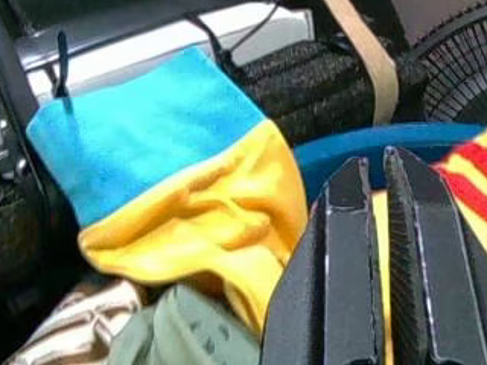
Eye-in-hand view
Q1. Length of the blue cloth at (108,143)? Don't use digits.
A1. ninety-two millimetres

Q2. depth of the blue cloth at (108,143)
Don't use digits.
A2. two hundred fifty-four millimetres

